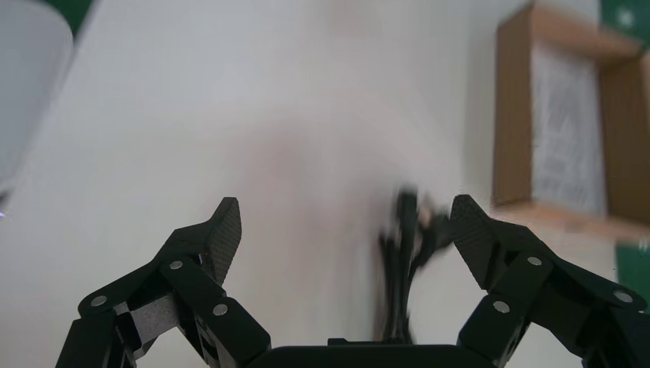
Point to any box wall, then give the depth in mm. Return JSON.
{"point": [509, 114], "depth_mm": 352}
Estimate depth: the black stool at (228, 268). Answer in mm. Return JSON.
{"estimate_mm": null}
